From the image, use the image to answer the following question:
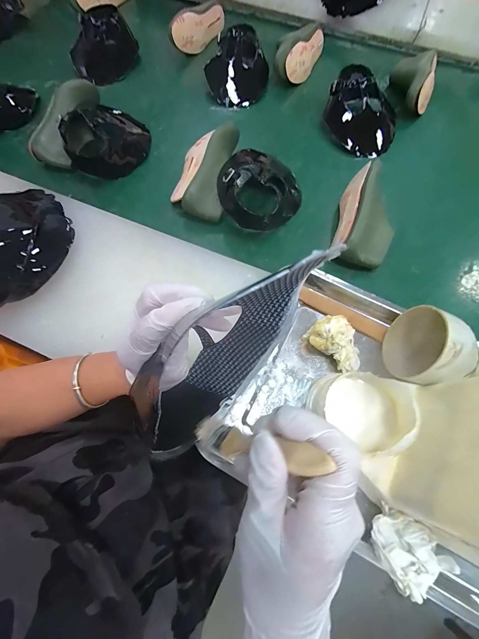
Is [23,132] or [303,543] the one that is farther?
[23,132]

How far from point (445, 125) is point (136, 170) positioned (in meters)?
0.71

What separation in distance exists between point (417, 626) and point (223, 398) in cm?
115.0

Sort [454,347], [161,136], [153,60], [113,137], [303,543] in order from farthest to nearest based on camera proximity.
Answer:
1. [153,60]
2. [161,136]
3. [113,137]
4. [454,347]
5. [303,543]

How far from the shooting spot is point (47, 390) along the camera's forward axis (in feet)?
0.90

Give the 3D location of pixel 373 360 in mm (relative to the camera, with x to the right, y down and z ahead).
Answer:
(184, 56, 364)

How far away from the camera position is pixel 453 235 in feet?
1.66

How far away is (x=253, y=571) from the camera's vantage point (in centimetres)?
13.9

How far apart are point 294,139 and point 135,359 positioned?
0.62m

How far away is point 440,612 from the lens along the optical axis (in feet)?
2.76

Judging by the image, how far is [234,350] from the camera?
0.27 m

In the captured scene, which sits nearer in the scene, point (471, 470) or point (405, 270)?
point (471, 470)

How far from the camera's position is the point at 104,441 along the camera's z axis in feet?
1.24

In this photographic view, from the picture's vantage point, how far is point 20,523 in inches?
8.29

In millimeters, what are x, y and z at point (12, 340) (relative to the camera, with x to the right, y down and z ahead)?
(-315, 29, 367)

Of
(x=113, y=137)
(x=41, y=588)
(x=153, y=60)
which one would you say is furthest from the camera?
(x=153, y=60)

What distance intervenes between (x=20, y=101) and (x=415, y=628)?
1.79 meters

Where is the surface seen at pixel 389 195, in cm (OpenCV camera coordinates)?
(30.0, -24.7, 53.1)

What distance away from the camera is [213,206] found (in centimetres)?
49.2

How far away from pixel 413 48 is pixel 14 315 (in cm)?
110.7

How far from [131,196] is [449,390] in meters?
0.59

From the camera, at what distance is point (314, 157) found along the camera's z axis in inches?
23.00

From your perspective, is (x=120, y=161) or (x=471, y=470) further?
(x=120, y=161)
